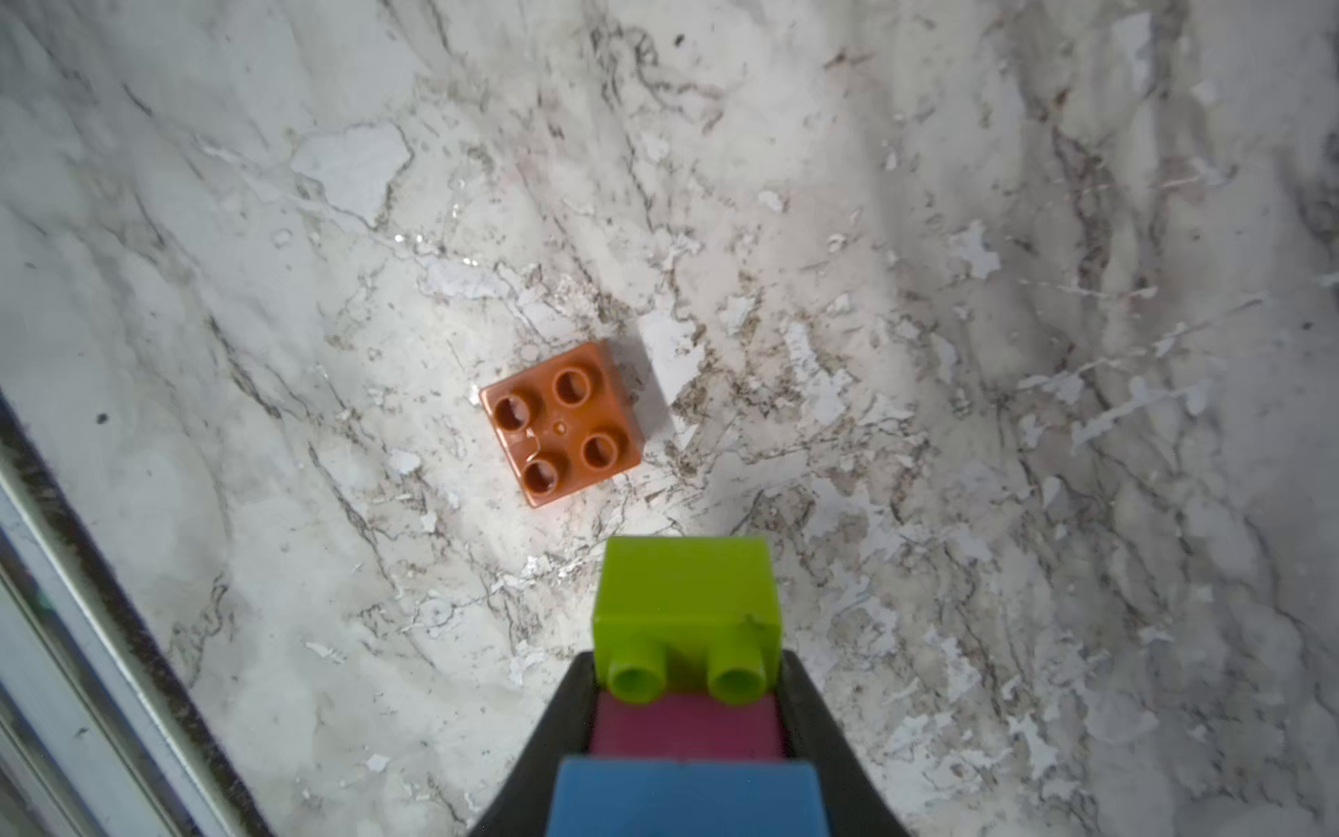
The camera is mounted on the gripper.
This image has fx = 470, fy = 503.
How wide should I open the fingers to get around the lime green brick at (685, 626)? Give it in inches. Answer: Roughly 1.2 in
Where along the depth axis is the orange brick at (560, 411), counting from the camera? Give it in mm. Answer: Roughly 117 mm
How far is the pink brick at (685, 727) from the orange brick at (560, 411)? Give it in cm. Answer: Roughly 7.0 cm
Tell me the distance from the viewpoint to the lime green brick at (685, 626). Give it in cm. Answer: Roughly 7.4 cm
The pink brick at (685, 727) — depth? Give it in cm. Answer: Roughly 7.5 cm
